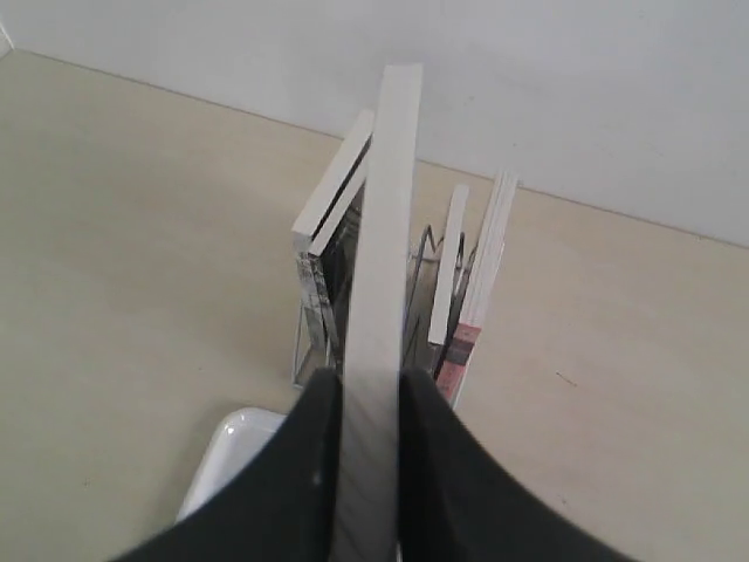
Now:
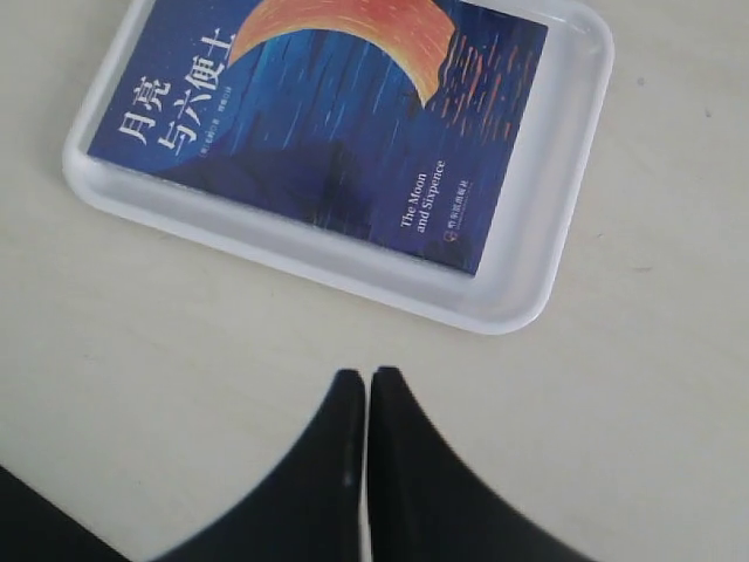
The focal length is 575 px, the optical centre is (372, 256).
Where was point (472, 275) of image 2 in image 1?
out of view
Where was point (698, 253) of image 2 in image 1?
out of view
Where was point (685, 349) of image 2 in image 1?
out of view
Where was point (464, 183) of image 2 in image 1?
out of view
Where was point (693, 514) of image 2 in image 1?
out of view
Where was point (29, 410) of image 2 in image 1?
out of view
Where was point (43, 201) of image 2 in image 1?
out of view
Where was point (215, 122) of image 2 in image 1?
out of view
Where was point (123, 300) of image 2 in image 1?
out of view
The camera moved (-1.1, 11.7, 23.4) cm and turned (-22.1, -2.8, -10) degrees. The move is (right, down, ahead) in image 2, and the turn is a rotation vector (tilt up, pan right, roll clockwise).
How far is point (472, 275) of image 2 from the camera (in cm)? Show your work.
Same point in image 1: out of view, so can't triangulate
Depth by eye: about 29.3 cm
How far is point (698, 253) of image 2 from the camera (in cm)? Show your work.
Same point in image 1: out of view, so can't triangulate
Depth by eye: about 30.4 cm
